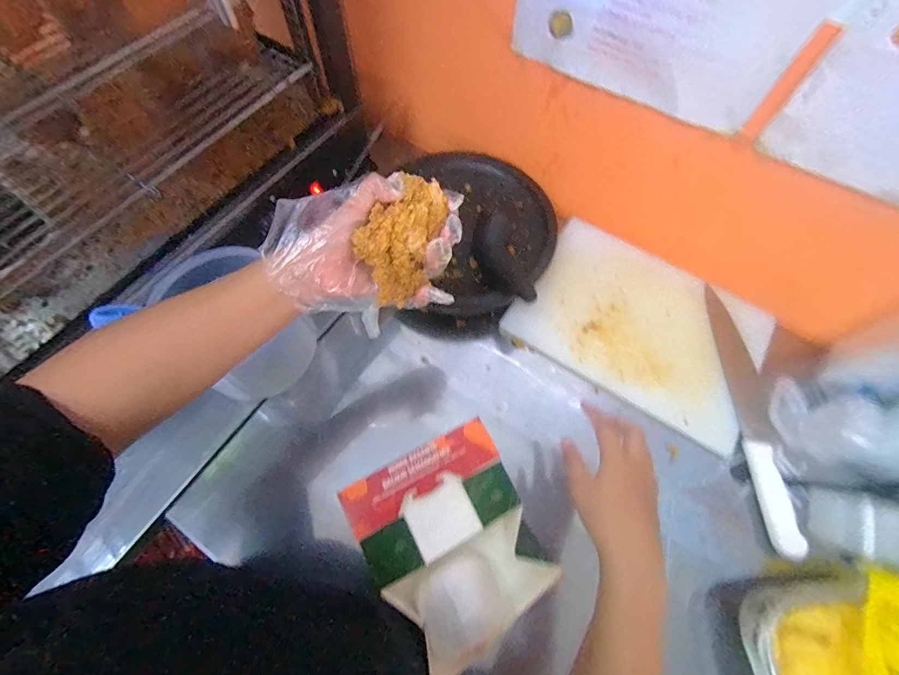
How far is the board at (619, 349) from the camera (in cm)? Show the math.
Edges: (506, 311), (737, 440)
Physical size ≈ 39.7 cm
Size in the image = √((737 - 506)² + (440 - 311)²) = 265 px
Focal length ≈ 390 px
Depth = focal length × physical size / size in the image = 390 × 39.7 / 265 = 58.4 cm
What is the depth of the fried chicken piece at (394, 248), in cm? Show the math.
Edges: (415, 175), (379, 306)
Physical size ≈ 12.3 cm
Size in the image = √((415 - 379)² + (306 - 175)²) = 136 px
Depth = focal length × physical size / size in the image = 390 × 12.3 / 136 = 35.3 cm
